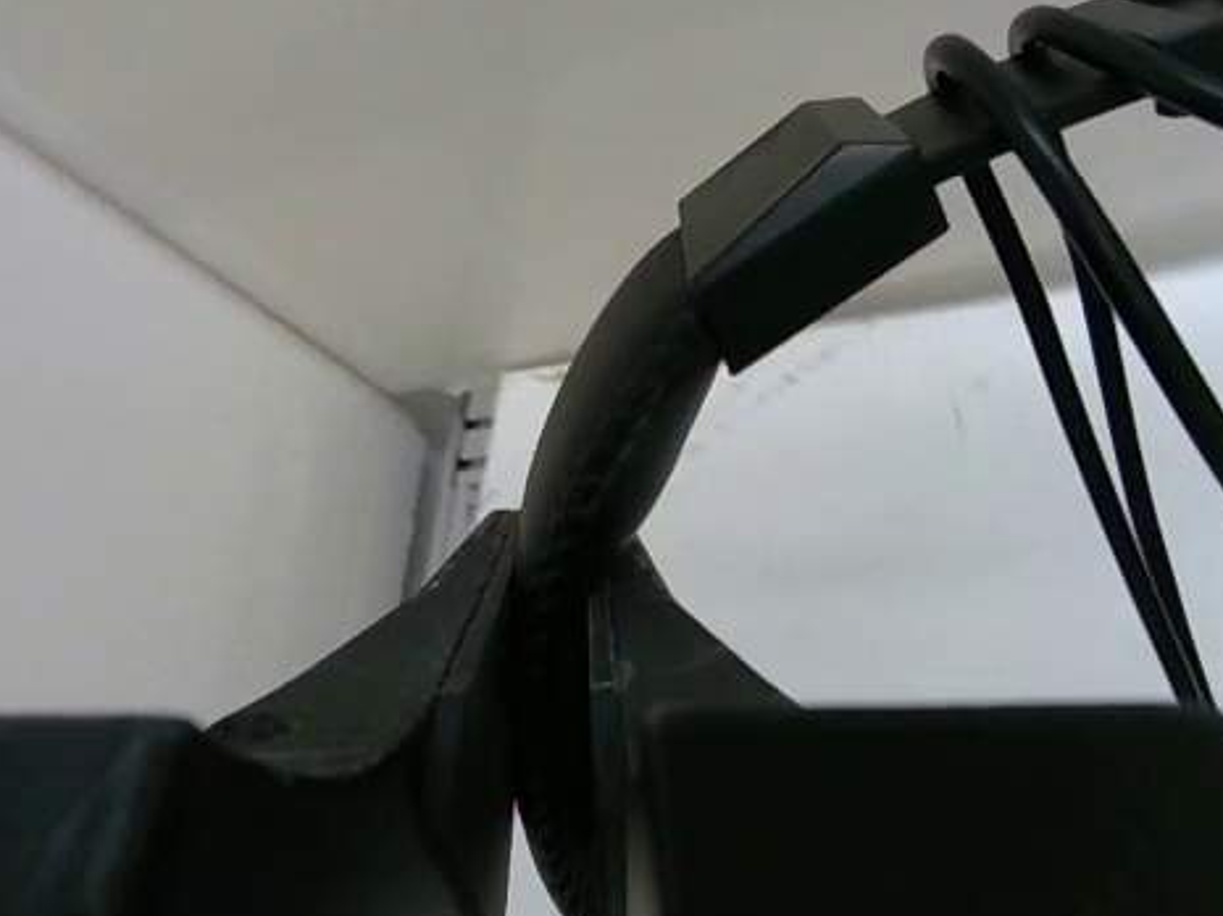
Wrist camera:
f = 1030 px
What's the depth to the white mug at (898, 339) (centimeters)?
no white mug in view
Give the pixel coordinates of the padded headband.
(611, 356)
